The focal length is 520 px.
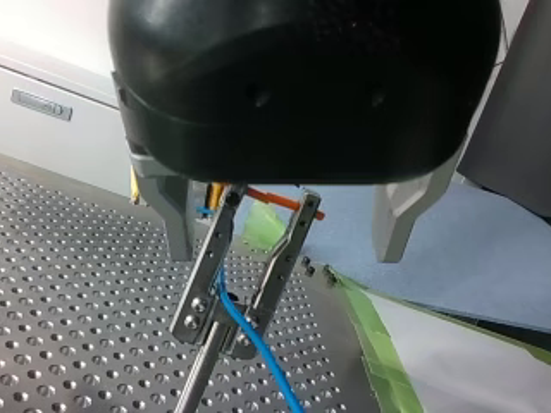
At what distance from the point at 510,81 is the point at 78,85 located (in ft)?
3.20

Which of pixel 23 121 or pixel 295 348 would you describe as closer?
pixel 295 348

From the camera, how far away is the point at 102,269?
0.43m

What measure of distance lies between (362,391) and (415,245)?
46.6 cm

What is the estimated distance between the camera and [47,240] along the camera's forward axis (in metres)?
0.44

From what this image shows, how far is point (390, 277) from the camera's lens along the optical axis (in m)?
0.74

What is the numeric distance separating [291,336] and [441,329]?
265 millimetres

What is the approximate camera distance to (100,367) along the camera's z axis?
30.8 cm

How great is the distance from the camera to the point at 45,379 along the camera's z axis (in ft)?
0.92

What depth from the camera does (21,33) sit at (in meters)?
1.00

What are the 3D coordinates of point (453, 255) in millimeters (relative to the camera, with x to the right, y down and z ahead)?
(282, 78, 847)

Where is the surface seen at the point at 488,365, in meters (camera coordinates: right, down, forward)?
(0.233, 0.175, 0.585)

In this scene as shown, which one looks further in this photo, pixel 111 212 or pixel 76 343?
pixel 111 212

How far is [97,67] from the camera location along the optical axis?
3.392ft

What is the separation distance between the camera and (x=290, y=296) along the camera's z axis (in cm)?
53.0

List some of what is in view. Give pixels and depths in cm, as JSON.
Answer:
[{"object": "slim metal post", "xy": [193, 386], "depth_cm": 18.4}, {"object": "small dark clip", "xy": [248, 312], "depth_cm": 17.8}]

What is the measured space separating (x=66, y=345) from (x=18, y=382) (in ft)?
0.15

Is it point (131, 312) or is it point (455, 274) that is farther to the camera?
point (455, 274)
